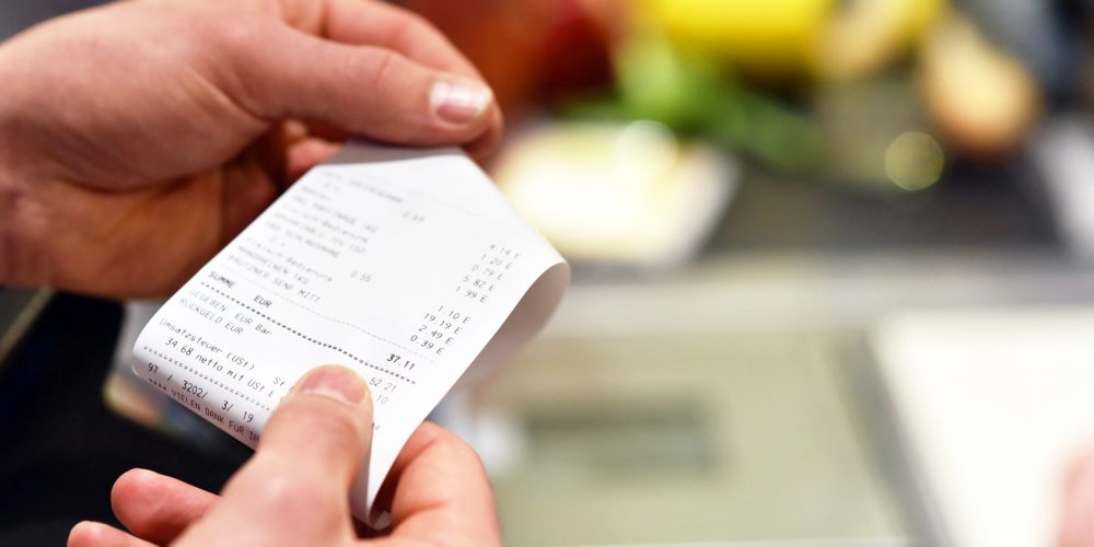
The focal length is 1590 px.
The physical width of the receipt at (357, 297) comes out to 8.9 cm.
Relative to the camera, the receipt at (357, 297) sits at a depth of 39.6 cm.
